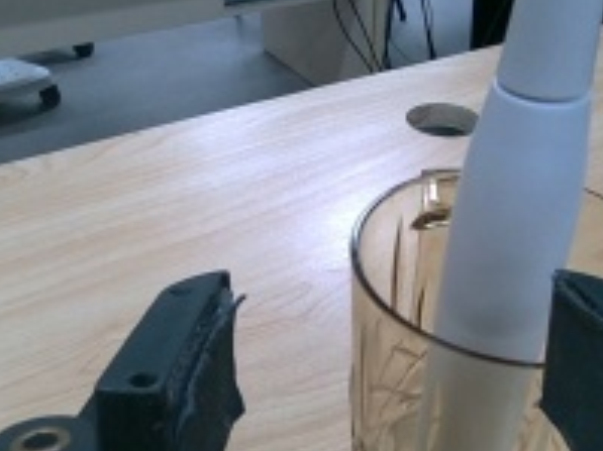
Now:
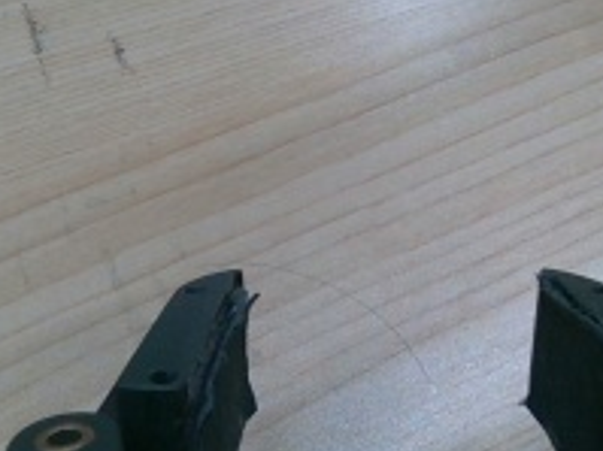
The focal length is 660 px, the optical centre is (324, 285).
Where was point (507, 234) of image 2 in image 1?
out of view
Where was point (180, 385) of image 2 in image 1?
on the gripper
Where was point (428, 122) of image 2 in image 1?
out of view
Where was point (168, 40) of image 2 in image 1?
out of view
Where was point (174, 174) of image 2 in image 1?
out of view
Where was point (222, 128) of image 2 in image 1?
out of view
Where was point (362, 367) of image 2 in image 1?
out of view
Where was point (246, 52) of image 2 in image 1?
out of view
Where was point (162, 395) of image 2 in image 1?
on the gripper
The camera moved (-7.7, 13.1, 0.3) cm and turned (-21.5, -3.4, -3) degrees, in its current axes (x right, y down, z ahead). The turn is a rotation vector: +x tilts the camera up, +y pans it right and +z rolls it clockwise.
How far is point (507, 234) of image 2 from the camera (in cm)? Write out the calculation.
In image 1: out of view, so can't triangulate
Depth by eye ≈ 15.7 cm
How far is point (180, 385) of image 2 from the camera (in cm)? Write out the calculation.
In image 1: it moves with the camera, so can't triangulate
Depth by eye ≈ 7.3 cm
